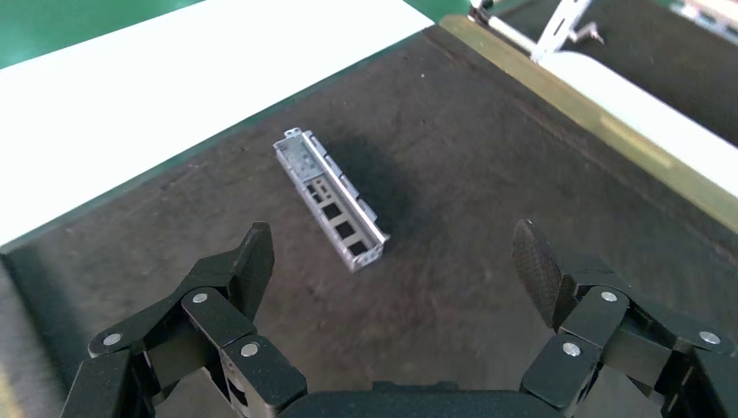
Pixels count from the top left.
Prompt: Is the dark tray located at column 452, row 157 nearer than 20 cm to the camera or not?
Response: no

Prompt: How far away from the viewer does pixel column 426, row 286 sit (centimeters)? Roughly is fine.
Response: approx. 31 cm

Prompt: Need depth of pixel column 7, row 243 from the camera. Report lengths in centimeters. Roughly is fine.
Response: approx. 29 cm

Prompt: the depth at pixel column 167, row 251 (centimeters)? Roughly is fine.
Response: approx. 30 cm

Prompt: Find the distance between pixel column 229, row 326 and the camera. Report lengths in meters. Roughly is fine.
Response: approx. 0.10 m

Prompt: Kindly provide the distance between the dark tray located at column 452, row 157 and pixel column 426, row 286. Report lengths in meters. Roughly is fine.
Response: approx. 0.14 m

